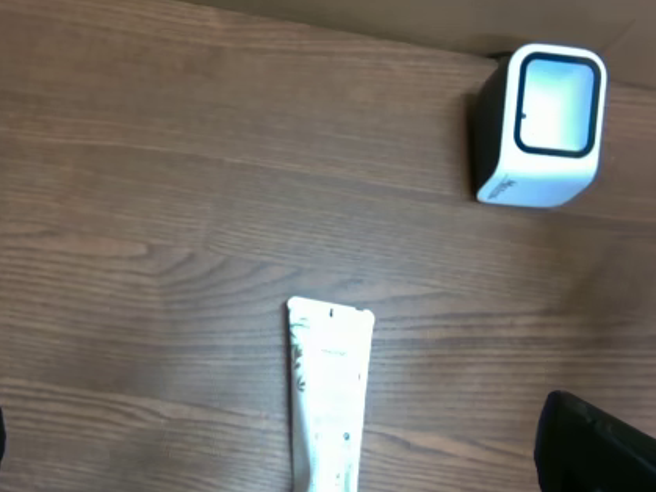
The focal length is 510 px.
20 cm forward along the gripper axis — would that still leave it short of the white printed tube near (x=331, y=326)? Yes or no?
Answer: yes
Could you work out how far sideways the hand needs to shift to line up with the white printed tube near (x=331, y=326)?
Answer: right 6 cm
